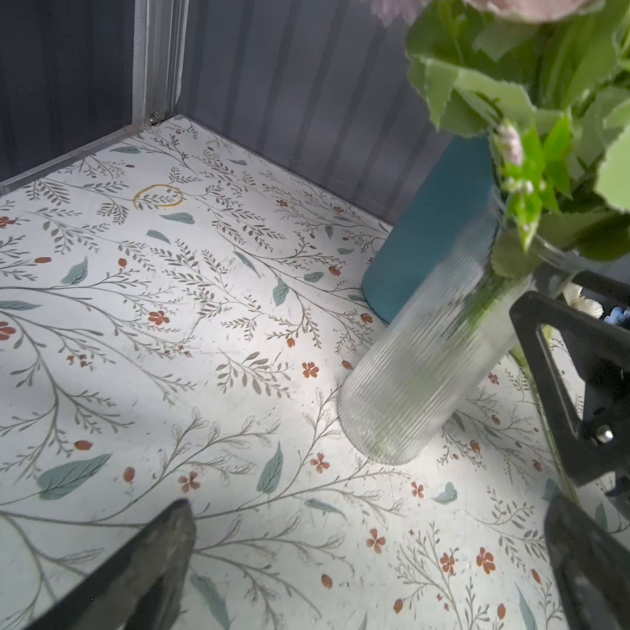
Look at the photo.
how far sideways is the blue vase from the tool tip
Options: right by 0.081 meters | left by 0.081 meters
right by 0.081 meters
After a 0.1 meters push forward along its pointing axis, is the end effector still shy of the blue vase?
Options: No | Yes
Yes
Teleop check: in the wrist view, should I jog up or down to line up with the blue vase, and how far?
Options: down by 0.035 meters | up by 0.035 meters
up by 0.035 meters
